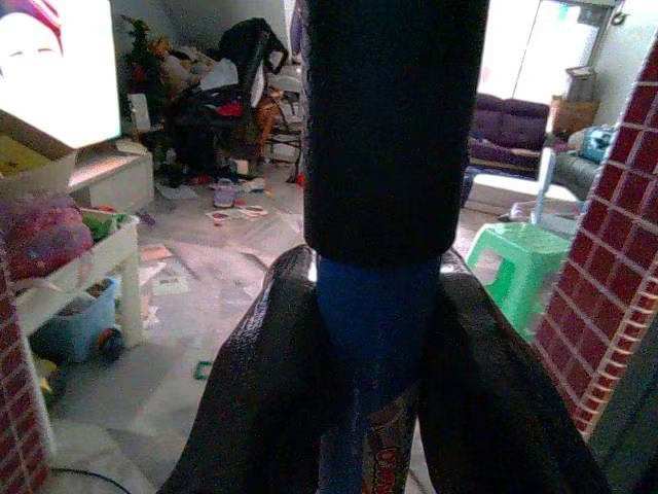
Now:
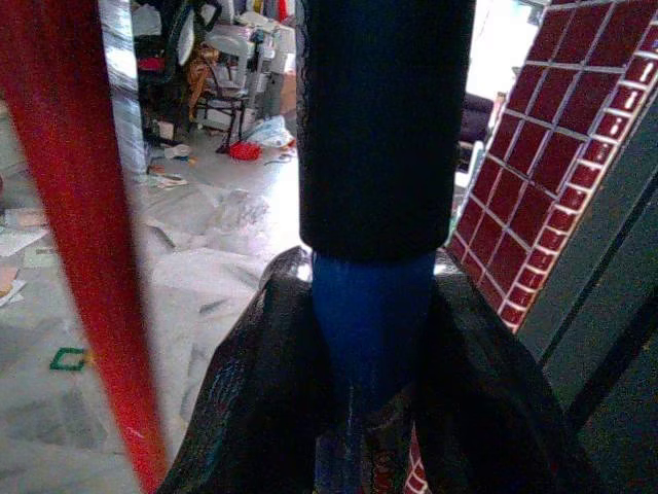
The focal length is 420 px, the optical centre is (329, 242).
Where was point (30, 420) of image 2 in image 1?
[190, 421]
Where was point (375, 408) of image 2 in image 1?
on the gripper
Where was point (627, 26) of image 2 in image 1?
out of view
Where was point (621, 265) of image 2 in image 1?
out of view
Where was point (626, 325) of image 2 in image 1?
out of view
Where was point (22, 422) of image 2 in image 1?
[185, 422]
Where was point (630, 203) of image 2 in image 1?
out of view
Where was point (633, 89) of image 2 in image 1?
out of view
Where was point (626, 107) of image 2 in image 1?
out of view
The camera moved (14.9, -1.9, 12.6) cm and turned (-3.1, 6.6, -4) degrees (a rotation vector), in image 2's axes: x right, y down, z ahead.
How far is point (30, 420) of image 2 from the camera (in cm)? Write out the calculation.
Match in image 1: (190, 421)
Lens distortion: small
With the camera's turn undone = (190, 421) rotated by (3.1, -6.6, 4) degrees = (126, 391)
Disparity in x = 126 − 30 = 96 px
Pixels from centre = 126 − 329 = -203 px
Depth = (focal length × move right − pixels from centre × move ahead) / disparity = (420 × 14.9 − (-203) × 12.6) / 96 = (6258 − (-2557.8)) / 96 = 8815.8 / 96 = 91.8 cm
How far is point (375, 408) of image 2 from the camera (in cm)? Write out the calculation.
Match in image 1: it moves with the camera, so can't triangulate
Estimated depth ≈ 7.0 cm
